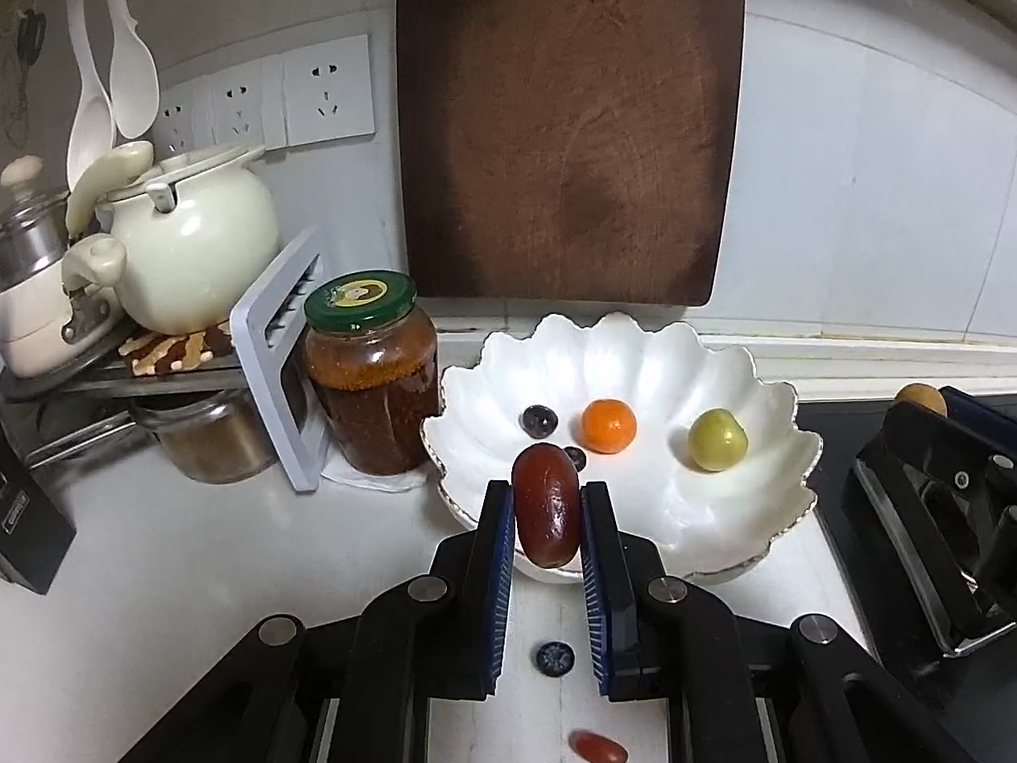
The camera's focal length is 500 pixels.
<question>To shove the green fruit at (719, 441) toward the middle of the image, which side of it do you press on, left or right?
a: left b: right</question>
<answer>b: right</answer>
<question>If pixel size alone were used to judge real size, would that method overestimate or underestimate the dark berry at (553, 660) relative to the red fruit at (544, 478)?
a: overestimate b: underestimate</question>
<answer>b: underestimate</answer>
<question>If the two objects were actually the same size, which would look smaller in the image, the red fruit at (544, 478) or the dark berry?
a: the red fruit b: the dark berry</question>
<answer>b: the dark berry</answer>
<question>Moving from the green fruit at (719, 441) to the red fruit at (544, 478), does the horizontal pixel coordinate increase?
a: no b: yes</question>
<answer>a: no</answer>
